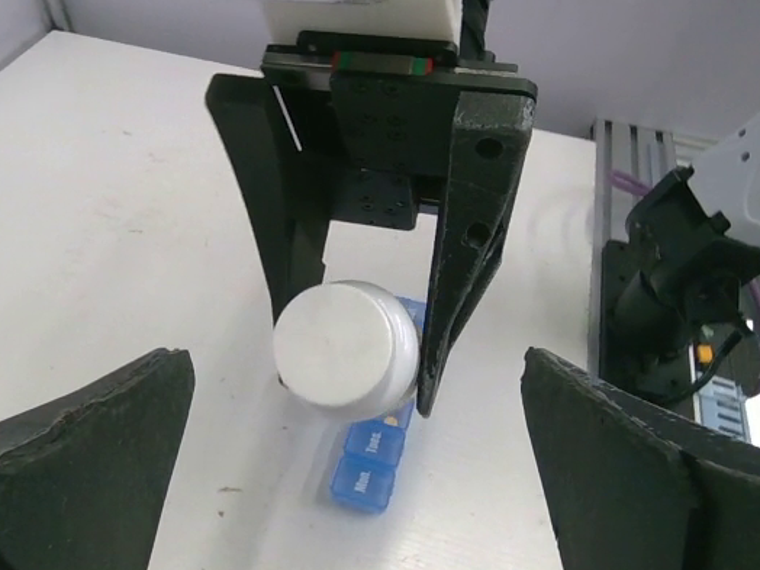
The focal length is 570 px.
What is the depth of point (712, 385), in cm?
45.6
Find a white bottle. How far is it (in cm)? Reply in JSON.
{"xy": [347, 341], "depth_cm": 17.8}
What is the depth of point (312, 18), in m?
0.17
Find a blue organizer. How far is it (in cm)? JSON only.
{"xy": [363, 476], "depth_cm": 37.0}
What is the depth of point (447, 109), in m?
0.17
